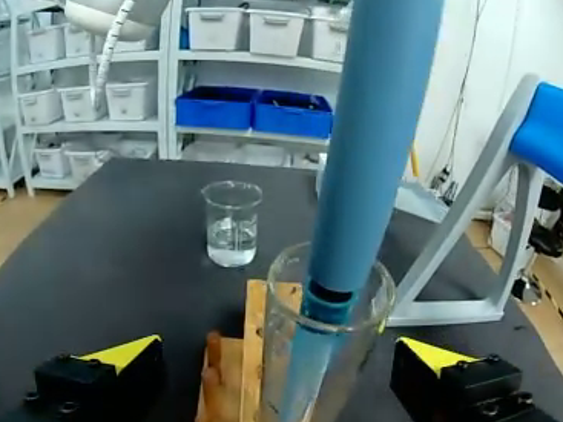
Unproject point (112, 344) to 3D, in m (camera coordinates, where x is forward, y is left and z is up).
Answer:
(0.248, 0.155, -0.120)

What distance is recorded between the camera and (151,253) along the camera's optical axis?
37.3 centimetres

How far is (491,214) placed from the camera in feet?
7.667

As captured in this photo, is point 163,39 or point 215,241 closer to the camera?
point 215,241

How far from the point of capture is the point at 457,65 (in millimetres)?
2021

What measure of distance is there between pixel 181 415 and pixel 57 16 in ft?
8.934

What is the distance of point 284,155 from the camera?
2.039 meters

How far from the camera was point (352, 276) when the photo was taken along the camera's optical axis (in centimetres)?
6.0

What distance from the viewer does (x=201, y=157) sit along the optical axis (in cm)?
197.5

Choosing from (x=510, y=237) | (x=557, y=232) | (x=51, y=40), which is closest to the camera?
(x=510, y=237)

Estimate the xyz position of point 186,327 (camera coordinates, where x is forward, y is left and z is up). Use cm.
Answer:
(28.3, 9.0, -10.9)

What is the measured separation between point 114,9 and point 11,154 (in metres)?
2.603

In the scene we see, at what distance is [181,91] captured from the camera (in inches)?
73.84

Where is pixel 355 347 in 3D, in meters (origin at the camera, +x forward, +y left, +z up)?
(0.062, -0.015, -0.028)

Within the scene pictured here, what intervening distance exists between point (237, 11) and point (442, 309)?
1.563 m

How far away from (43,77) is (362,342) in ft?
9.396

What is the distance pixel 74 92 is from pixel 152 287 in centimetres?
184.6

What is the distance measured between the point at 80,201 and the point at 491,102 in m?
2.810

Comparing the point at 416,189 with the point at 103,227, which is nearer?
the point at 103,227

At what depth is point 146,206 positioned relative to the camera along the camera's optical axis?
0.470m

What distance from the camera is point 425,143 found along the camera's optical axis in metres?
2.339

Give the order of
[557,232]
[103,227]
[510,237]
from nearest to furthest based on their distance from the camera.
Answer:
[510,237]
[103,227]
[557,232]
